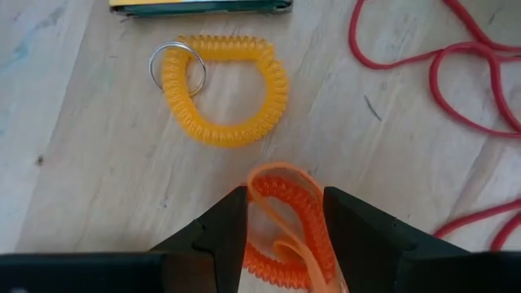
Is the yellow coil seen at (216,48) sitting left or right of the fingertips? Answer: Left
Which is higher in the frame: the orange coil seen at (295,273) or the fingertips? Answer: The fingertips
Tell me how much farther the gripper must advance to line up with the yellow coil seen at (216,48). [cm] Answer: 2.1 cm
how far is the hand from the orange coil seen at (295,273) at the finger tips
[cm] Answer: 3.7 cm
